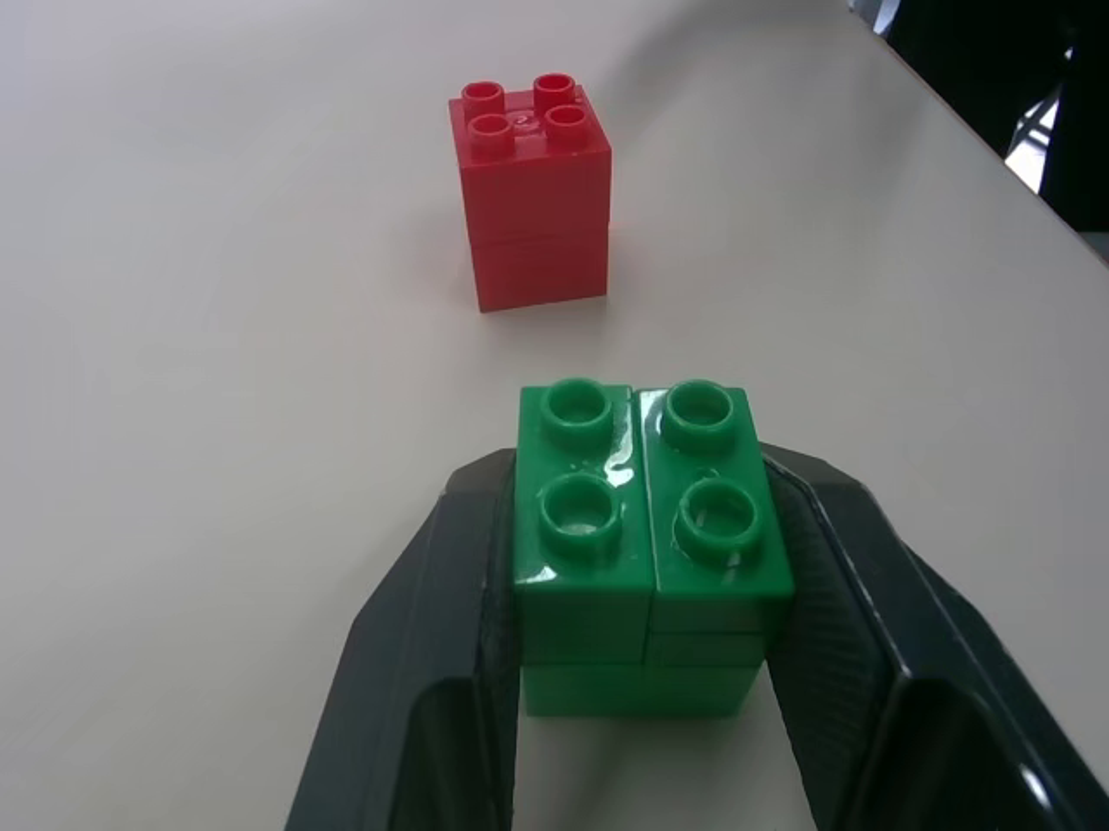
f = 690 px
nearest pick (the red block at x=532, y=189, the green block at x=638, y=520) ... green block
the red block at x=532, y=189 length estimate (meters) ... 0.05
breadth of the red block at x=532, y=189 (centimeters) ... 3
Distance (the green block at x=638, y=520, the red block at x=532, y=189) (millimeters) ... 94
